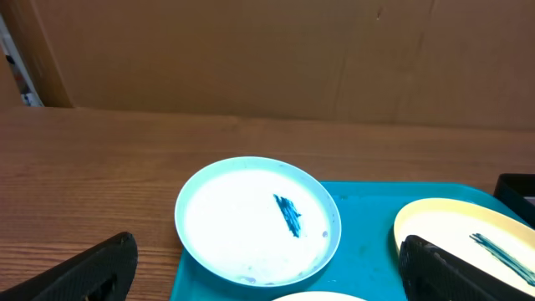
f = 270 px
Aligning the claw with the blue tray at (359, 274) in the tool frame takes 4 inches right and 6 inches down.
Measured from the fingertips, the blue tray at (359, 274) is 9 inches away.
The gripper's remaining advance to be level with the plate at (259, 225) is 7 inches.
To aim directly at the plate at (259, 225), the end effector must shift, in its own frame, down.
